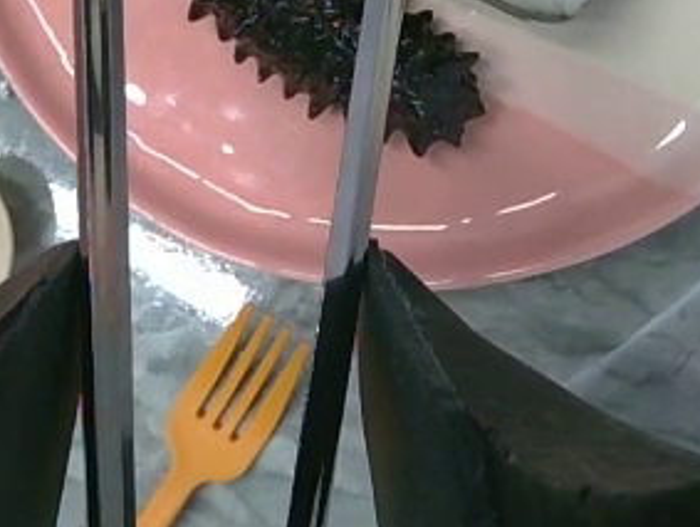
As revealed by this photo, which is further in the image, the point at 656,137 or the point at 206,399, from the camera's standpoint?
the point at 206,399

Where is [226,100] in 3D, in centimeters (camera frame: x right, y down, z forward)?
(-2.8, -3.7, 21.6)

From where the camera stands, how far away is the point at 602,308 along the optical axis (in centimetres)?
21.9

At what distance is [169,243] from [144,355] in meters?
0.028

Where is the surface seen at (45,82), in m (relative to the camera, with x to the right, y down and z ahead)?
(-0.071, -0.042, 0.218)

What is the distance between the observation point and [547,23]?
20.2 centimetres

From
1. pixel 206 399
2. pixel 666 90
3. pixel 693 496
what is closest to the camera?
pixel 693 496

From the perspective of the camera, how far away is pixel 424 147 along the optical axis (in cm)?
20.0

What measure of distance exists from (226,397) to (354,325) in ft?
0.304

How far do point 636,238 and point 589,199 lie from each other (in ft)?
0.041

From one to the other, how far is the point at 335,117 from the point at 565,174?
50mm

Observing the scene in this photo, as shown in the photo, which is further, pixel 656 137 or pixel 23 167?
pixel 23 167

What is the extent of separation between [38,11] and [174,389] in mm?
96

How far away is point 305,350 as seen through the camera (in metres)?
0.227

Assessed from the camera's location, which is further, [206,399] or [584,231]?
[206,399]

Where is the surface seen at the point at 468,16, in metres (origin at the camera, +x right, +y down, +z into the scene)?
(0.025, -0.052, 0.204)

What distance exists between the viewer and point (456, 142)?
20.3 cm

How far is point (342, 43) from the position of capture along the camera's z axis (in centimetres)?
18.9

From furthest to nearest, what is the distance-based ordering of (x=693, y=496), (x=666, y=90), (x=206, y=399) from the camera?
(x=206, y=399), (x=666, y=90), (x=693, y=496)

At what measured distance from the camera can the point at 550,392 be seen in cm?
9.5

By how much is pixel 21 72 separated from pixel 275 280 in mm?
76

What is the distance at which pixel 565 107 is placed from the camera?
20.4 centimetres

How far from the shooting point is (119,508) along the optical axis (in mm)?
144
